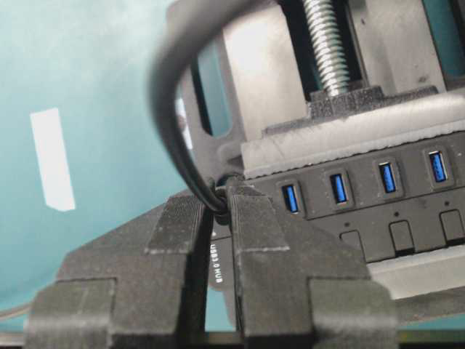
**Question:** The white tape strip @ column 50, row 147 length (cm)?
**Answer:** Roughly 6.2 centimetres at its longest.

